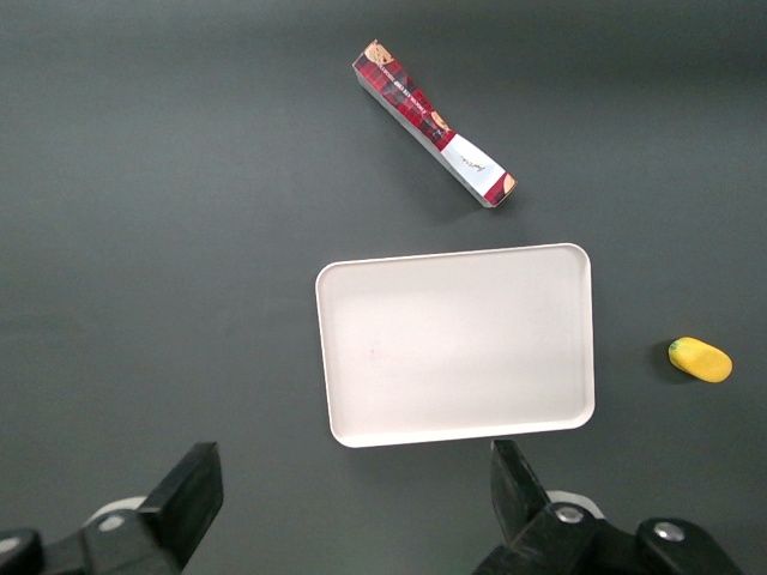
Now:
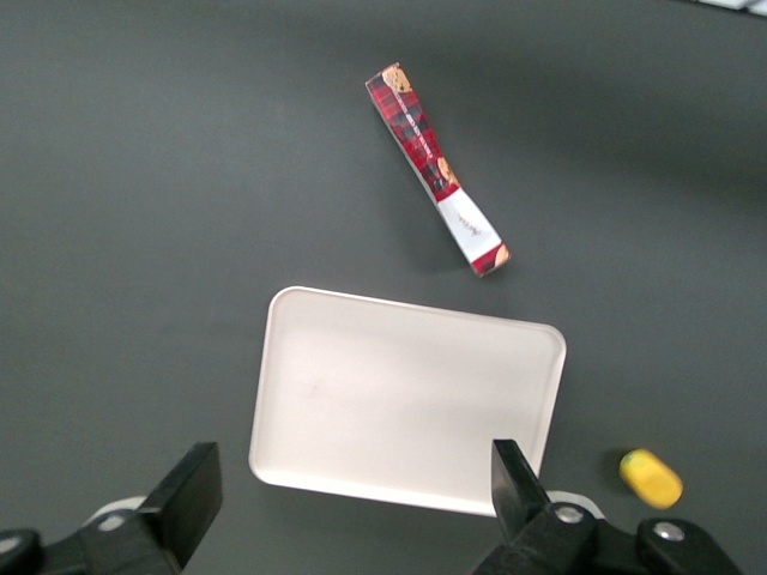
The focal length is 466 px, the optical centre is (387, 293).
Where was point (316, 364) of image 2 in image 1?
[369, 329]
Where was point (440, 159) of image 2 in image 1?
[433, 113]
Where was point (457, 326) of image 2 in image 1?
[485, 263]
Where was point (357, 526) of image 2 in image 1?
[441, 468]
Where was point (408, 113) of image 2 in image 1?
[395, 80]
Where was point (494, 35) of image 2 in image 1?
out of view
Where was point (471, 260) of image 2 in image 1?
[482, 195]
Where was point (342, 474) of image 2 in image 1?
[416, 424]
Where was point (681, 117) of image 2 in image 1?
[641, 22]
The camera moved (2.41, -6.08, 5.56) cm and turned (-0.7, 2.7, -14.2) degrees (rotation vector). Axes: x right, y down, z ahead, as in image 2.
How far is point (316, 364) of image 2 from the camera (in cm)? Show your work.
Match in image 1: (369, 329)
Lens distortion: small
With the camera's turn undone = (369, 329) rotated by (0.7, -2.7, 14.2) degrees = (340, 315)
Disparity in y = 315 - 364 = -49 px
Pixels from centre = 315 - 293 = 22 px
Depth = (focal length · move down - pixels from centre · move ahead) / disparity = (466 · (-6.08) - 22 · 5.56) / (-49) = (-2833.28 - 122.32) / (-49) = -2955.6 / (-49) = 60.3 cm
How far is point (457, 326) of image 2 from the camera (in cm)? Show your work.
Match in image 1: (485, 263)
Lens distortion: small
With the camera's turn undone = (485, 263) rotated by (0.7, -2.7, 14.2) degrees = (468, 280)
Disparity in y = 280 - 326 = -46 px
Pixels from centre = 280 - 293 = -13 px
Depth = (focal length · move down - pixels from centre · move ahead) / disparity = (466 · (-6.08) - (-13) · 5.56) / (-46) = (-2833.28 - (-72.28)) / (-46) = -2761 / (-46) = 60.0 cm
